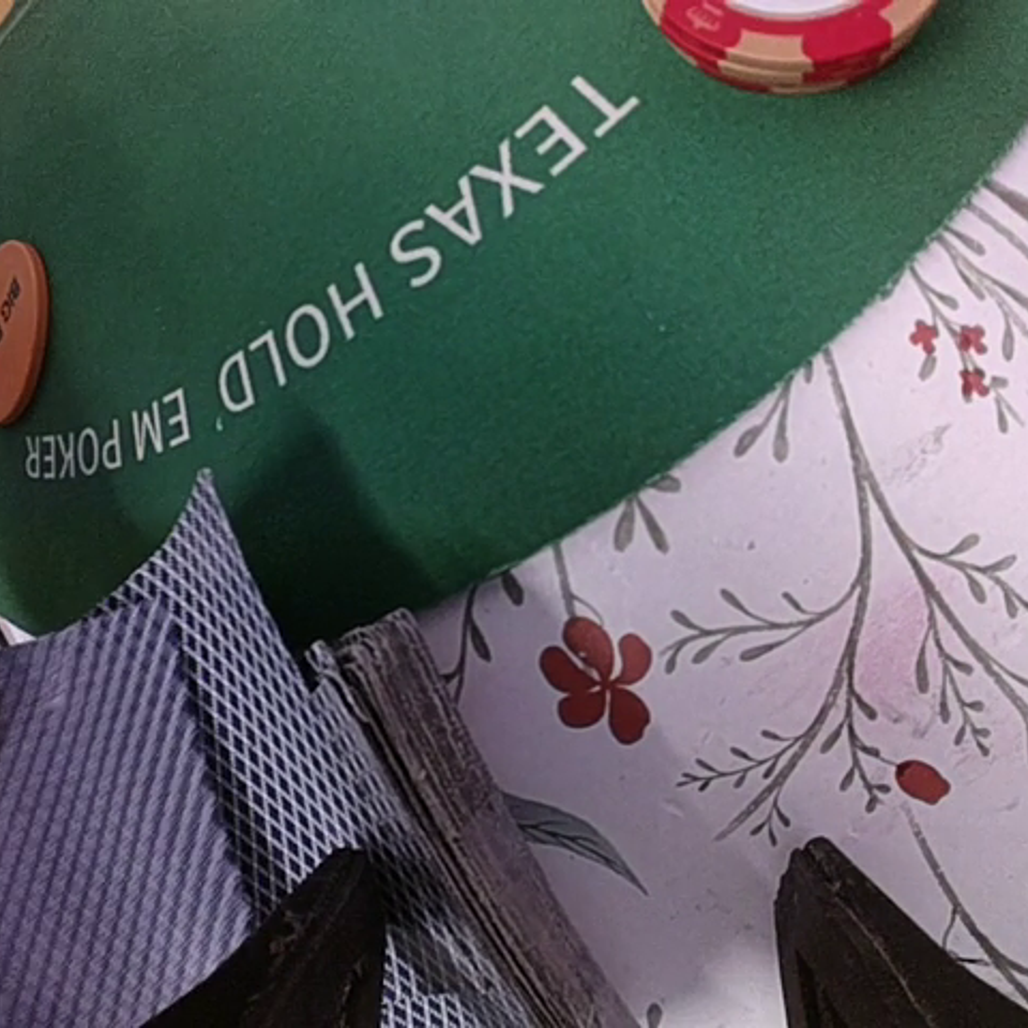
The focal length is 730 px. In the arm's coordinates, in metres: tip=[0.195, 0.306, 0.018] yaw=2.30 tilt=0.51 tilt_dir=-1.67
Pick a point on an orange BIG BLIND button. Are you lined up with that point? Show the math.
Orange BIG BLIND button: at (7, 315)
Spot straight below the gripper: (607, 845)
Offset right in the picture ≈ -0.154 m
Offset up in the picture ≈ 0.102 m
Picture right, in the arm's axes = (cos(yaw), sin(yaw)) = (cos(2.30), sin(2.30)) = (-0.666, 0.746)
Picture up, in the arm's axes = (-sin(yaw), cos(yaw)) = (-0.746, -0.666)
Move = offset right × picture right + offset up × picture up = -0.154 × (-0.666, 0.746) + 0.102 × (-0.746, -0.666) = (0.026, -0.183) m
New position = tip + move = (0.195, 0.306) + (0.026, -0.183) = (0.221, 0.123) m
Distance to move = √(0.026² + (-0.183)²) = 0.185 m
Lined up (within 0.02 m)? 0.185 ≥ 0.02, so no
